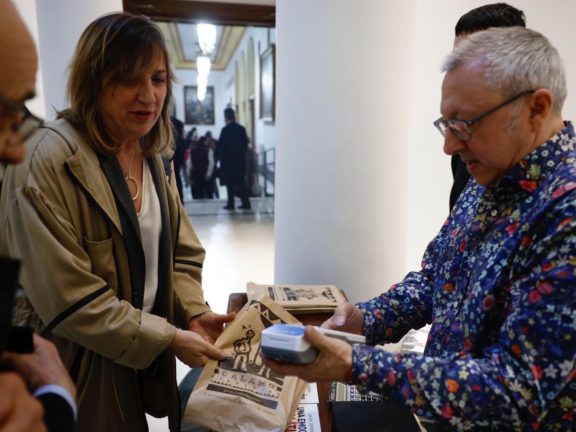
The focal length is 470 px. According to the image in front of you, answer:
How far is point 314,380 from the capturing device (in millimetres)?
1063

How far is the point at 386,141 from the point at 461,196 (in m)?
1.41

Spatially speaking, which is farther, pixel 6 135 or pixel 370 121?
pixel 370 121

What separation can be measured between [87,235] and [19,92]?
0.79m

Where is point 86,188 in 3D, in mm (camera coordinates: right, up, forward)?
(-573, 79, 1354)

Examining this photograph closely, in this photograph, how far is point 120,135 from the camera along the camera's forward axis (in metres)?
1.51

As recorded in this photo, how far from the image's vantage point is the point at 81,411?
4.74 feet

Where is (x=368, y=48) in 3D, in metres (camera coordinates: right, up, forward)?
(0.45, 0.94, 2.62)

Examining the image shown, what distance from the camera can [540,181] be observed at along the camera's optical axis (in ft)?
3.35

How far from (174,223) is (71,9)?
8.05ft

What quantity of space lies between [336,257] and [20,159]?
227 centimetres

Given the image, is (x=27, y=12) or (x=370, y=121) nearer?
(x=370, y=121)

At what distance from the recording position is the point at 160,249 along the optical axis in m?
1.60

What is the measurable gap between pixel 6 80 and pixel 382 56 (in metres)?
2.33

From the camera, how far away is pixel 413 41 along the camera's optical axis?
2728mm

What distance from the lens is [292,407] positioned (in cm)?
131

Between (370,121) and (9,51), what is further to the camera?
(370,121)

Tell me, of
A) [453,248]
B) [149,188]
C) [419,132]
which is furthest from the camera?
[419,132]

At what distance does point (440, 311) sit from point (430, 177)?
2.34m

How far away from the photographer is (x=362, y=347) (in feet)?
3.44

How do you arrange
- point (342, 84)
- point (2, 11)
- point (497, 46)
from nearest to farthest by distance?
point (2, 11)
point (497, 46)
point (342, 84)

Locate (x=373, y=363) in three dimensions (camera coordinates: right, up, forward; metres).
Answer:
(0.19, -0.32, 1.01)

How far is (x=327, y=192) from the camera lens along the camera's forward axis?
9.05 feet
